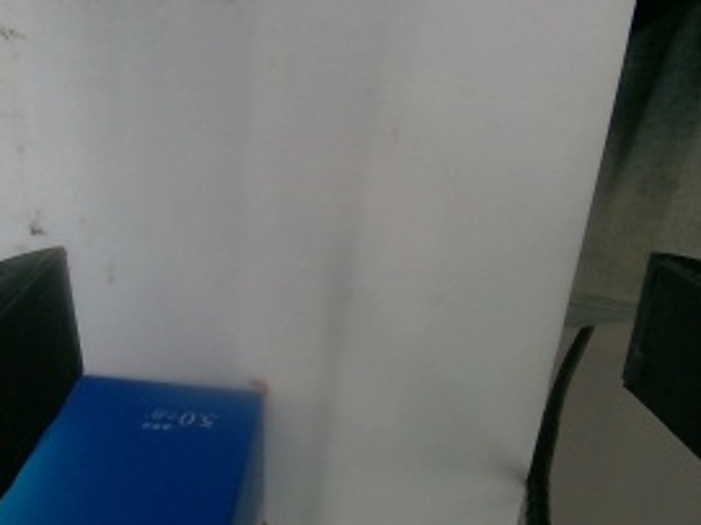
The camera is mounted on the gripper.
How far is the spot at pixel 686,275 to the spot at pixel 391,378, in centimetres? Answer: Estimated: 21.5cm.
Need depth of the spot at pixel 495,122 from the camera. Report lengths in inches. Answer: About 9.6in from the camera.
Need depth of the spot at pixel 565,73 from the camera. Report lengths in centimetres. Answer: I'd say 23.8cm.
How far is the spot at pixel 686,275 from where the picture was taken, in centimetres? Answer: Somewhere near 8.4cm.
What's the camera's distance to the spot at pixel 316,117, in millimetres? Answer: 242mm from the camera.
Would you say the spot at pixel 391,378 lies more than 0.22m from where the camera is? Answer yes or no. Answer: Yes.
